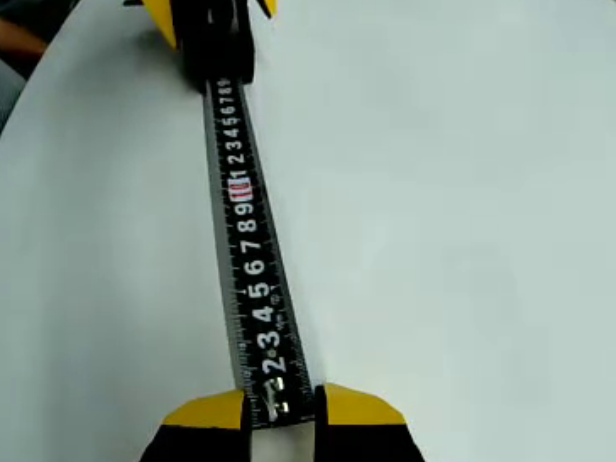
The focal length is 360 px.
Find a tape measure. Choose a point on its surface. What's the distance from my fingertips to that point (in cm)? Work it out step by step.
Where the fingertips would meet: at (296, 378), depth ~ 12.5 cm
Tape measure: at (264, 335), depth ~ 12.9 cm
Forward = object depth - fingertip depth = 12.9 - 12.5 = 0.4 cm
Right of the fingertips ~ -1.2 cm
Down from the fingertips ~ -1.6 cm
Straight-line distance = sqrt(forward**2 + right**2 + down**2) = sqrt(0.4**2 + (-1.2)**2 + (-1.6)**2) = 2.0 cm
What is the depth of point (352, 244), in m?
0.161
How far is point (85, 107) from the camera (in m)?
0.228
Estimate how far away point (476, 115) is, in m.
0.206
